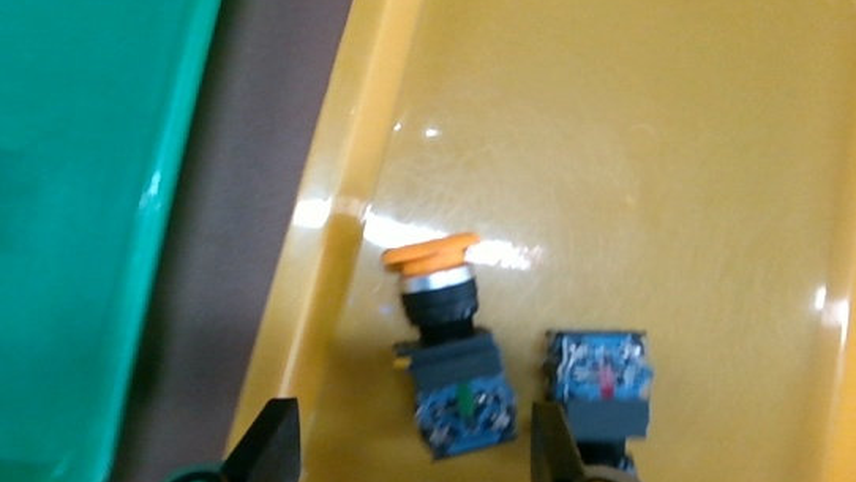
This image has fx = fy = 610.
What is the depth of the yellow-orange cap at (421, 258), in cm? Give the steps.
Real size ~ 3.4 cm
Opposite edges: (385, 267), (468, 248)
Size in pixels = sqrt((468 - 385)**2 + (267 - 248)**2) = 85 px
Distance = focal length * real size / size in pixels = 610 * 3.4 / 85 = 24.4 cm
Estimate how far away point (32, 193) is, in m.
0.24
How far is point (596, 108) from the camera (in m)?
0.27
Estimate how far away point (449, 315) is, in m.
0.23
